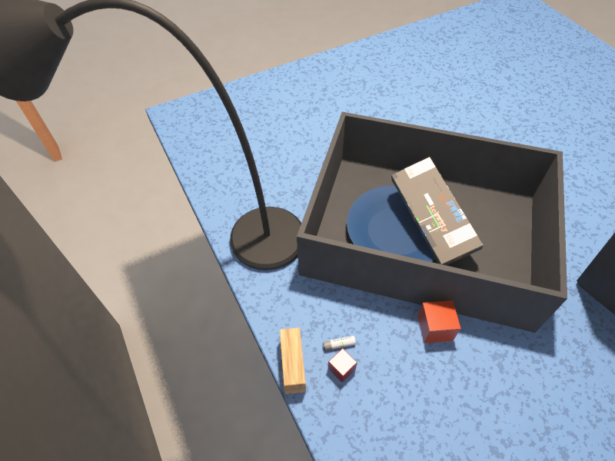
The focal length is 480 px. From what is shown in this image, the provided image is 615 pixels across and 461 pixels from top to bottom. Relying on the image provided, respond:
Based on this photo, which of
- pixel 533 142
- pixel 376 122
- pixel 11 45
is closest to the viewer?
pixel 11 45

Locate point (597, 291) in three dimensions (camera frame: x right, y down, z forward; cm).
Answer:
(47.7, 10.0, 78.0)

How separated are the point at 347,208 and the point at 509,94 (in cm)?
52.2

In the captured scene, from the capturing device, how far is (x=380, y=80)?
1.15 meters

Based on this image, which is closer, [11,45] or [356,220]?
[11,45]

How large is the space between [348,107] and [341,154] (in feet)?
0.59

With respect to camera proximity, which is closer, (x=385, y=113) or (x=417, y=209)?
(x=417, y=209)

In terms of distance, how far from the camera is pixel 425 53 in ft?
3.96

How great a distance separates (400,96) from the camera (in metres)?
1.11

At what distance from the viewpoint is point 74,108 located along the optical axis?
2404 mm

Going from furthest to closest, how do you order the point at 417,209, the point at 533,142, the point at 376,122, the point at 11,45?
1. the point at 533,142
2. the point at 376,122
3. the point at 417,209
4. the point at 11,45

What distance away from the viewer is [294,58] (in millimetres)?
2627

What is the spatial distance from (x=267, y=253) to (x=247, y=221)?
0.269ft

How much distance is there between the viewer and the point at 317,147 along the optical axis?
3.343 ft

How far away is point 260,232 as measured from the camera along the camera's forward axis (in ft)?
2.85

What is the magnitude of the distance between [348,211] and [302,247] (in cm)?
18.7

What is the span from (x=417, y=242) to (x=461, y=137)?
207 mm

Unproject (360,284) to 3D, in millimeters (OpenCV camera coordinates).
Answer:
(90, 92, 803)

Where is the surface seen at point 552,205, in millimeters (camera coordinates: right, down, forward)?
(412, -42, 799)

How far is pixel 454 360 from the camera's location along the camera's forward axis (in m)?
0.74

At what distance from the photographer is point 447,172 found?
3.091ft

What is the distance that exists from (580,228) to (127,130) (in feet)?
6.69
